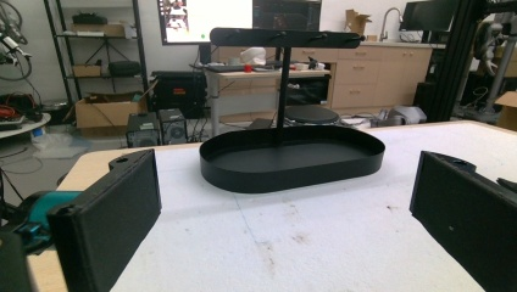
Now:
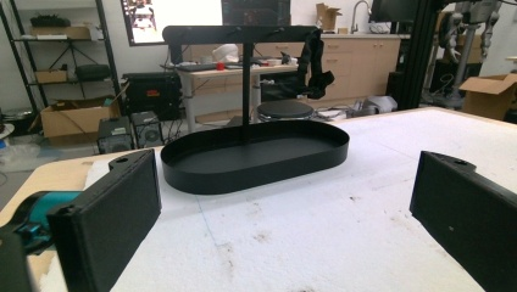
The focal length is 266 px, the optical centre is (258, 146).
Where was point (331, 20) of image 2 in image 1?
[360, 26]
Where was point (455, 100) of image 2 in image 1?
[489, 114]
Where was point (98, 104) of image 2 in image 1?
[127, 99]
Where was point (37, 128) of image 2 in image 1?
[70, 118]
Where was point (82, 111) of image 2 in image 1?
[112, 105]
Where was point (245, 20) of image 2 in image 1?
[275, 23]
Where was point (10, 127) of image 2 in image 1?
[47, 116]
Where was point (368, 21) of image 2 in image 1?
[399, 29]
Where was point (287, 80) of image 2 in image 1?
[311, 85]
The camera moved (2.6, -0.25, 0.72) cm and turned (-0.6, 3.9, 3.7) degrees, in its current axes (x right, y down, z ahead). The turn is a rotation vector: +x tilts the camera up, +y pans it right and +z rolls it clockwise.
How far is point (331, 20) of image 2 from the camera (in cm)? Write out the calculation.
In image 1: (360, 26)
Lens distortion: small
Without the rotation = (360, 26) rotated by (0.6, -3.9, -3.7) degrees = (332, 20)
Shift in x = 332 - 331 = 1 px, too small to triangulate
Depth by eye: about 314.6 cm
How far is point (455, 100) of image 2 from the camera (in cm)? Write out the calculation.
In image 1: (489, 114)
Lens distortion: small
Without the rotation = (489, 114) rotated by (0.6, -3.9, -3.7) degrees = (457, 99)
Shift in x = 457 - 455 = 2 px, too small to triangulate
Depth by eye: about 288.8 cm
